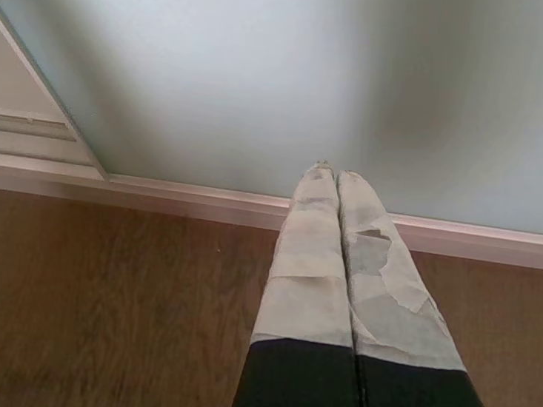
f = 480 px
Weighing pixel (400, 64) against pixel (540, 406) for camera distance, the nearer is pixel (400, 64).
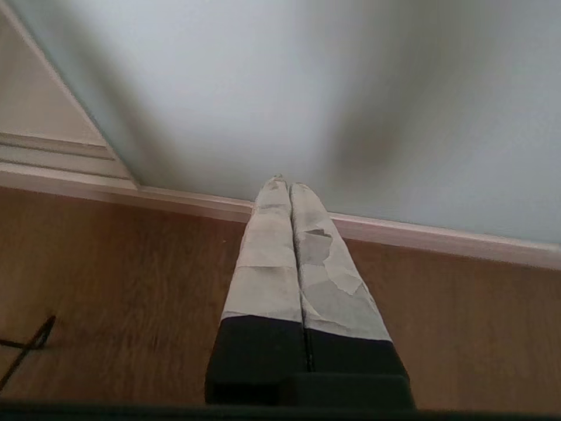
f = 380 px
Weighing pixel (467, 58) against pixel (542, 280) for camera distance, the nearer is pixel (467, 58).
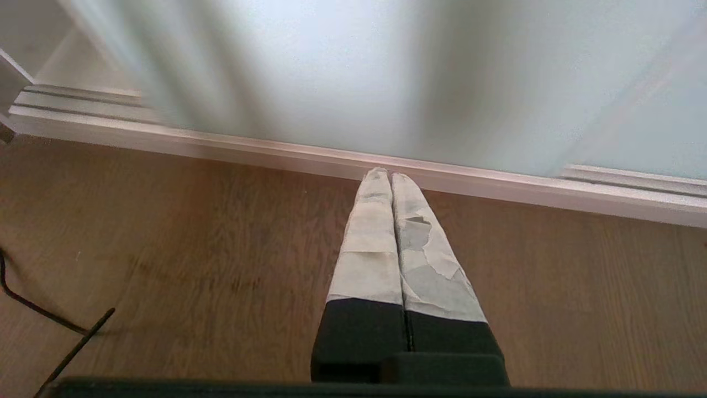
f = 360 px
Weighing pixel (596, 101) against pixel (666, 169) for camera distance, the nearer is pixel (596, 101).
